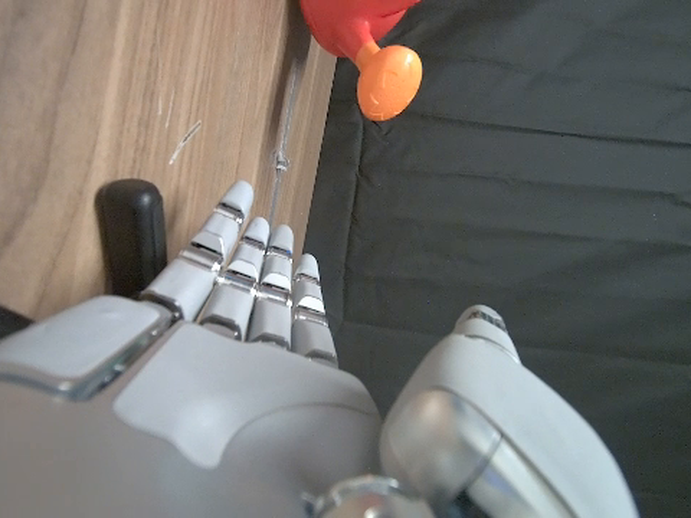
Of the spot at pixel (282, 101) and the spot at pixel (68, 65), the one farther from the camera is the spot at pixel (282, 101).
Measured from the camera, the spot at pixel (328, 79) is 23.8 in away.
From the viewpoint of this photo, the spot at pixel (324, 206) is 25.5 in away.
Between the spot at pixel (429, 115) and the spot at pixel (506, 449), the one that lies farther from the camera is the spot at pixel (429, 115).
